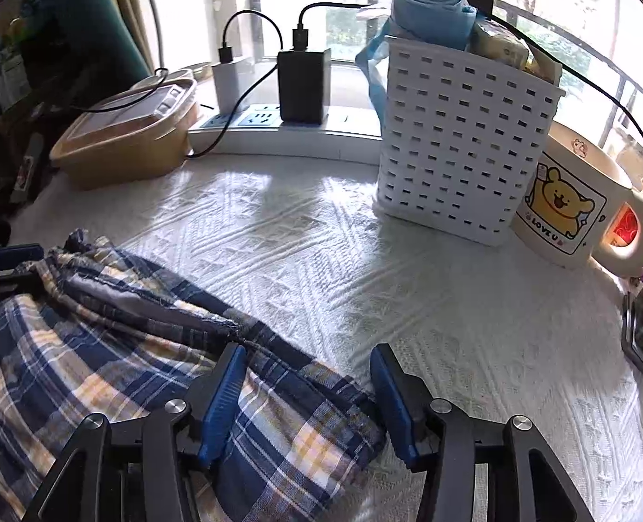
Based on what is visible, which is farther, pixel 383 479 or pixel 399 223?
pixel 399 223

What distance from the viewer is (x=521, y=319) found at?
133 millimetres

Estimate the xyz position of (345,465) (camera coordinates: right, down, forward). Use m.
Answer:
(0.009, 0.071, 0.081)

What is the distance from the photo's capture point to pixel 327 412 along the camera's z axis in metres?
0.091

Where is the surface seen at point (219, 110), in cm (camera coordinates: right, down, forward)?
(-10.1, -15.5, 24.7)

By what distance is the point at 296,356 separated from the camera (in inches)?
4.42

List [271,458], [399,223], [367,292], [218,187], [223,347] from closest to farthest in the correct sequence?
[271,458], [223,347], [367,292], [399,223], [218,187]

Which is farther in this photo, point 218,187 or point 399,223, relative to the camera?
point 218,187

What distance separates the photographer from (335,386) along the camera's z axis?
101 mm

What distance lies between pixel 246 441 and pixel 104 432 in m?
0.047

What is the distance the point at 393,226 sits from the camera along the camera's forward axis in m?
0.180

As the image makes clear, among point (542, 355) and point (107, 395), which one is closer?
point (107, 395)

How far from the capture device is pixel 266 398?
0.093 m

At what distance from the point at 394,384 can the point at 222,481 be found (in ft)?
0.223

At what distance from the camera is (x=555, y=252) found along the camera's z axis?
0.152 m

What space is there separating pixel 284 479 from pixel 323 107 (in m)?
0.243

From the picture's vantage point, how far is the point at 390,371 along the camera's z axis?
0.096 meters

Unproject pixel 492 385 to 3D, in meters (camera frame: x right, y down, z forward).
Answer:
(0.084, 0.059, 0.111)

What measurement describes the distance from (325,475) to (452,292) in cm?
11.4

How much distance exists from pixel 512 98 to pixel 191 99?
0.251m

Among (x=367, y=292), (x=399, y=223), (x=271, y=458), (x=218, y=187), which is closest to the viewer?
(x=271, y=458)

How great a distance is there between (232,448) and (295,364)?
1.67 inches

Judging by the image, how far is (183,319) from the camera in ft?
0.370
